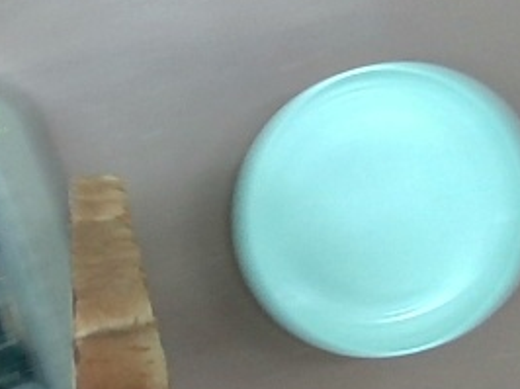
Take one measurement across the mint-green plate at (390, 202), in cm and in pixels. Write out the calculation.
True size ≈ 19.5 cm
Edge pixels: (353, 72), (422, 349)
Size in pixels = sqrt((422 - 353)^2 + (349 - 72)^2) = 285 px
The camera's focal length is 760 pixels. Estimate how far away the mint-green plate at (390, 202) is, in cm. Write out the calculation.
Depth = focal length * true size / size in pixels = 760 * 19.5 / 285 = 52.0 cm
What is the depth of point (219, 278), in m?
0.535
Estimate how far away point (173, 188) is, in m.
0.524
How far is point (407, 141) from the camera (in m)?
0.509
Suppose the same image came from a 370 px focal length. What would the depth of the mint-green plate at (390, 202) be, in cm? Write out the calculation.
Depth = focal length * true size / size in pixels = 370 * 19.5 / 285 = 25.3 cm
